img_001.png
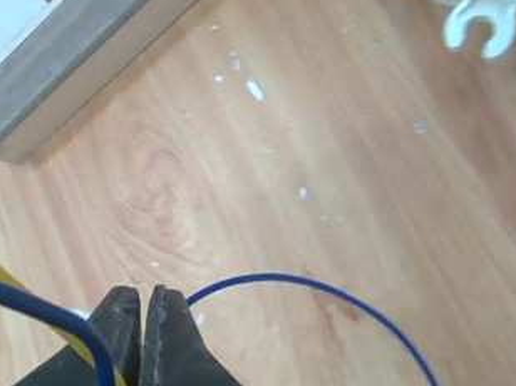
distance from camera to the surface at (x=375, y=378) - 22.5cm
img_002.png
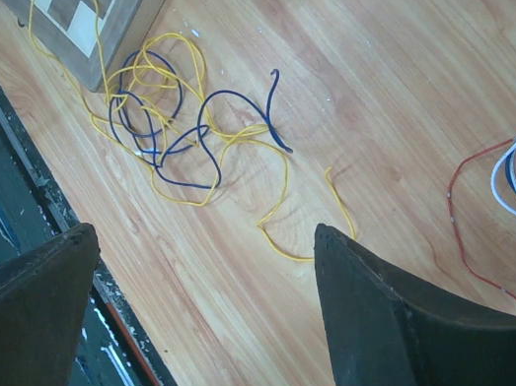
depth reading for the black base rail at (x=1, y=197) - 44.5cm
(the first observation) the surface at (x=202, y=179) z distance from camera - 24.5cm
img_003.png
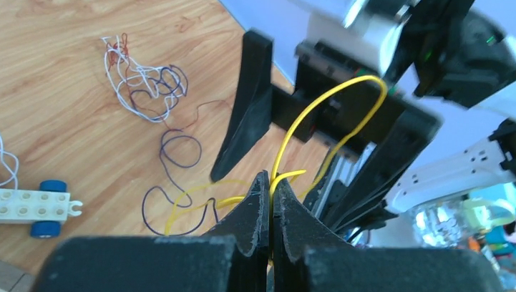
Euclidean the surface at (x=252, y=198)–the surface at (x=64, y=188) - 34.6cm
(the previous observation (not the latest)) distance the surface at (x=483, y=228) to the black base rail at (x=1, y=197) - 45.6cm
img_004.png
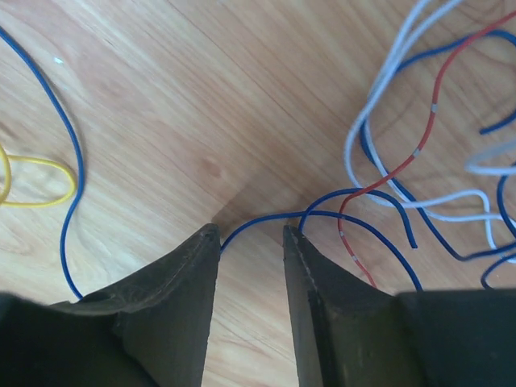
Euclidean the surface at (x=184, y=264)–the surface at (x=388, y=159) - 8.4cm
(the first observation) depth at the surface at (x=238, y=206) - 24.1cm
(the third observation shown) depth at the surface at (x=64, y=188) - 36.9cm
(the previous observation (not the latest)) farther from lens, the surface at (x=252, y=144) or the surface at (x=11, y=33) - the surface at (x=11, y=33)
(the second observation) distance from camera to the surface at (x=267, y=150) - 30.4cm
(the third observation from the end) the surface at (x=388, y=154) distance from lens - 26.9cm
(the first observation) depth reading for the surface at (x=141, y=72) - 25.5cm
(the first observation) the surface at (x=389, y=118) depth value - 23.2cm
